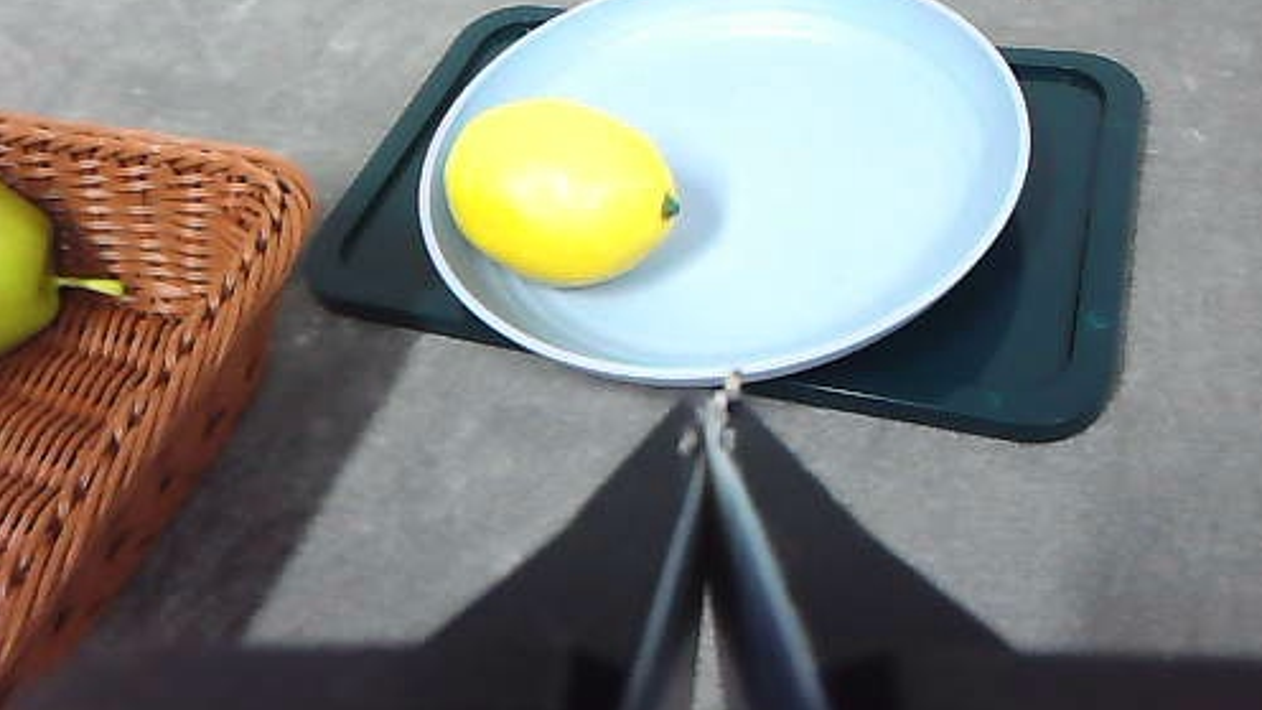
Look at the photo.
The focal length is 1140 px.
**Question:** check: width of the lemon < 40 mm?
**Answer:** No

